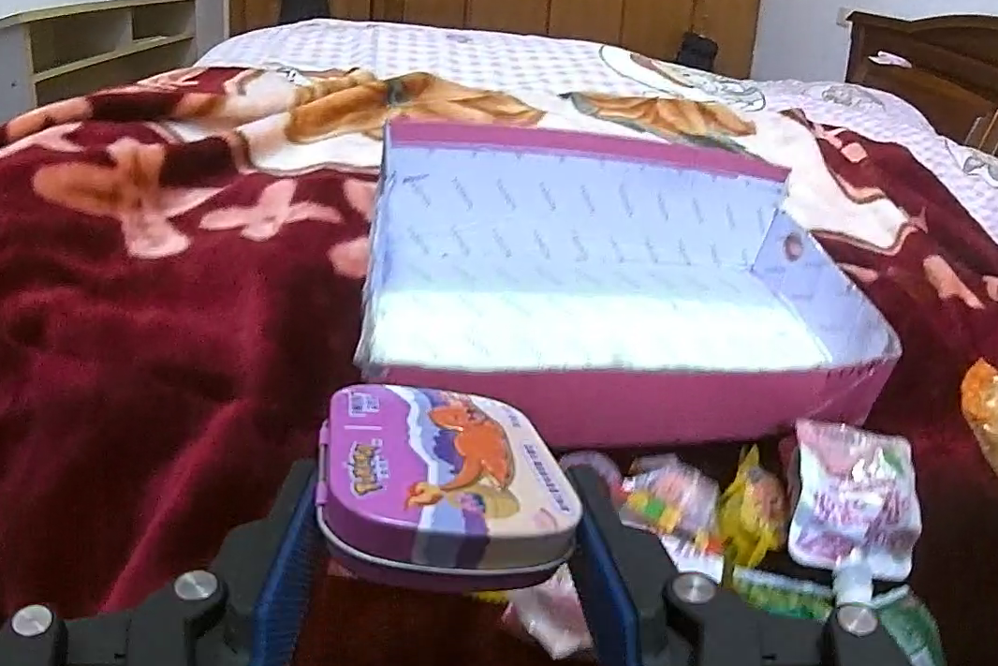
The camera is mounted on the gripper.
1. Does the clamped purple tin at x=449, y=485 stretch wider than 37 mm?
yep
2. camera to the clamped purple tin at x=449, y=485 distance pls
~10.0 cm
